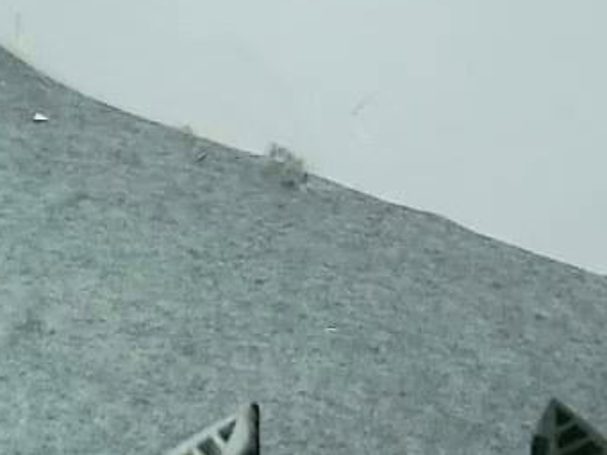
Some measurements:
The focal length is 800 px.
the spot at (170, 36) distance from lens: 585 mm.
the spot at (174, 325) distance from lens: 372 mm.
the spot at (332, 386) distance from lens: 356 mm.
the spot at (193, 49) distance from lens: 580 mm.
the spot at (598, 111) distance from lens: 474 mm.
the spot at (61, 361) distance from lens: 340 mm.
